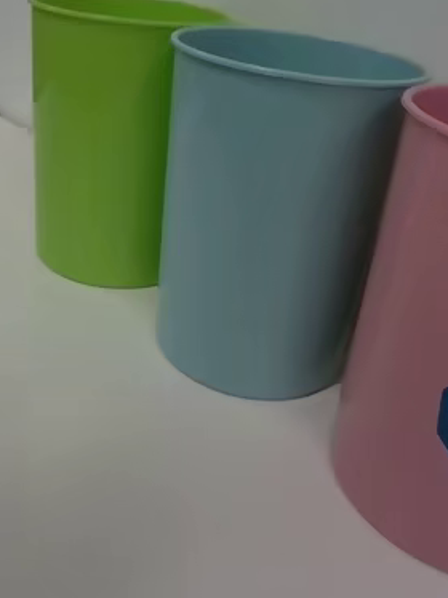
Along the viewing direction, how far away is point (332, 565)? 338 mm or so.
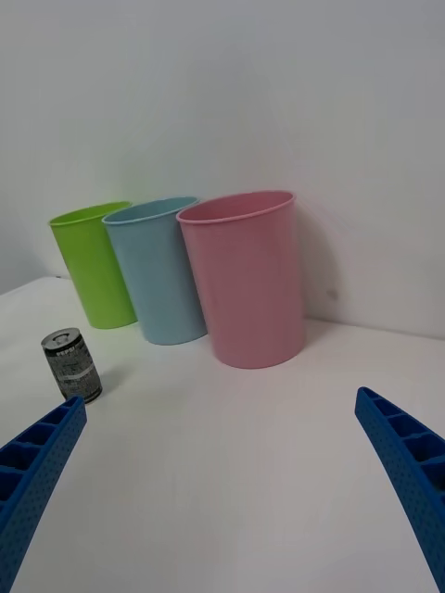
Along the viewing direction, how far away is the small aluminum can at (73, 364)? 495 mm or so.
